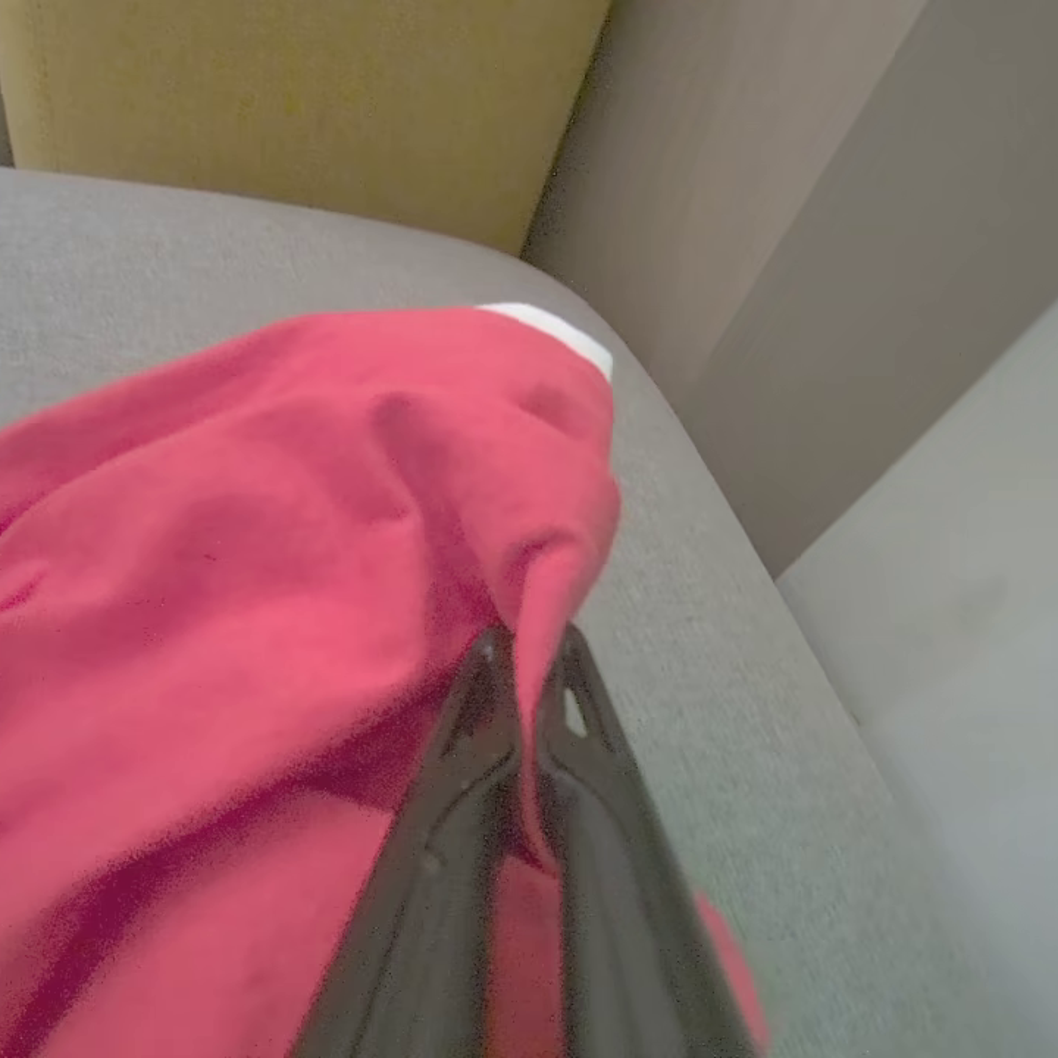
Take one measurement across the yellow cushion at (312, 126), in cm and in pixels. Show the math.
Physical span: about 29.8 cm
Opposite edges: (9, 126), (563, 126)
Span in the image = 563 - 9 = 554 px
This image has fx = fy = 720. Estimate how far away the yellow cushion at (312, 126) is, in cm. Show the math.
Depth = focal length * physical span / span in the image = 720 * 29.8 / 554 = 38.7 cm
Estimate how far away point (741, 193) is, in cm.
33.5
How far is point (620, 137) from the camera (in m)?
0.41
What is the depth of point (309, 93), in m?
0.36
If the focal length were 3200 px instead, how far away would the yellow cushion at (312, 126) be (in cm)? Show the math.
Depth = focal length * physical span / span in the image = 3200 * 29.8 / 554 = 172.1 cm
